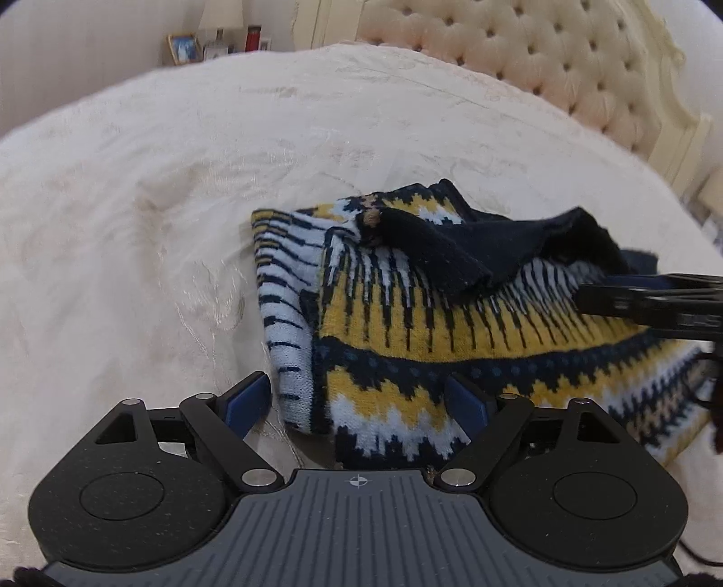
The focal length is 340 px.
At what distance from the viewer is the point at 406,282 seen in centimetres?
17.1

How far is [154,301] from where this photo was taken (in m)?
0.150

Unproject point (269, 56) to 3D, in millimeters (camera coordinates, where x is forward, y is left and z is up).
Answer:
(664, 217, 623)

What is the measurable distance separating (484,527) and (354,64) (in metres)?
0.951

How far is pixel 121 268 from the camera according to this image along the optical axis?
6.08 inches

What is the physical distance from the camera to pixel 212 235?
197 mm

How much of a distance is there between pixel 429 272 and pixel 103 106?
0.502 metres

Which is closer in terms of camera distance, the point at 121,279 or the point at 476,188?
the point at 121,279

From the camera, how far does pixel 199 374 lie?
0.132m

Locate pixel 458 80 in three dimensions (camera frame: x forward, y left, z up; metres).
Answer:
(0.740, -0.283, 0.607)

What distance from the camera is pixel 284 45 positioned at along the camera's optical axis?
105.1 centimetres

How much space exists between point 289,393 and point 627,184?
91.7 cm

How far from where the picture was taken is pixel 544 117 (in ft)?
2.385

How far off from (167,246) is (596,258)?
12.28 inches

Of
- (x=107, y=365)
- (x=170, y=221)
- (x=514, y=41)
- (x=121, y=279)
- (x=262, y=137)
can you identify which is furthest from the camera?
(x=514, y=41)

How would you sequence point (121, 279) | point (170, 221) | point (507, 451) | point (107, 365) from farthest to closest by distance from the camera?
point (170, 221) > point (121, 279) > point (107, 365) > point (507, 451)

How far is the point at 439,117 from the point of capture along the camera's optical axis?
20.81 inches

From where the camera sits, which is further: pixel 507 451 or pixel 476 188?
pixel 476 188

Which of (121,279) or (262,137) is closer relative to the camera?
(121,279)

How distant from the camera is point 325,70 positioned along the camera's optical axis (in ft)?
2.068

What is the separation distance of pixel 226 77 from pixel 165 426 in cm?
60.6

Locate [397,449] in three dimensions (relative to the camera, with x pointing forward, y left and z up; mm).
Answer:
(118, -16, -56)

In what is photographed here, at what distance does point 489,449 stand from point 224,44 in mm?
1530
